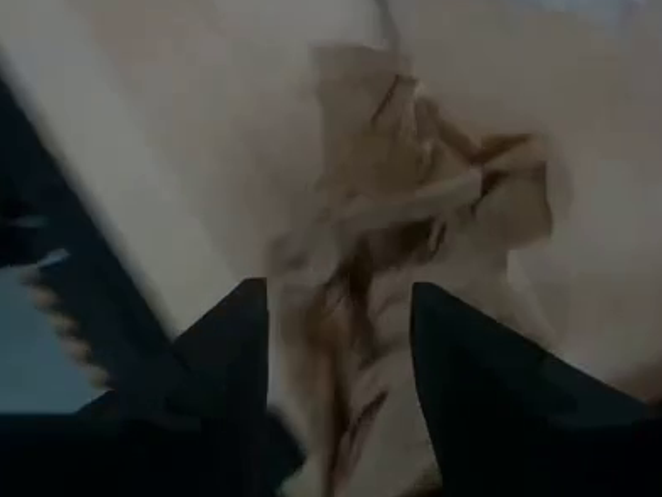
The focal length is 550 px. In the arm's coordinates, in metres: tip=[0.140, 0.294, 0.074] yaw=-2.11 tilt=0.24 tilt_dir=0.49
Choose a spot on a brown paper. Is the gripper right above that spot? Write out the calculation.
Brown paper: at (416, 227)
Going straight down, the gripper lands at: (360, 215)
Offset right in the picture ≈ 0.018 m
Offset up in the picture ≈ -0.003 m
Picture right, in the arm's axes = (cos(yaw), sin(yaw)) = (cos(-2.11), sin(-2.11)) = (-0.513, -0.858)
Picture up, in the arm's axes = (-sin(yaw), cos(yaw)) = (0.858, -0.513)
Move = offset right × picture right + offset up × picture up = 0.018 × (-0.513, -0.858) + (-0.003) × (0.858, -0.513) = (-0.012, -0.014) m
Goal = tip + move = (0.140, 0.294) + (-0.012, -0.014) = (0.128, 0.280) m
Length of the move = √((-0.012)² + (-0.014)²) = 0.018 m
Lined up (within 0.02 m)? 0.018 < 0.02, so yes
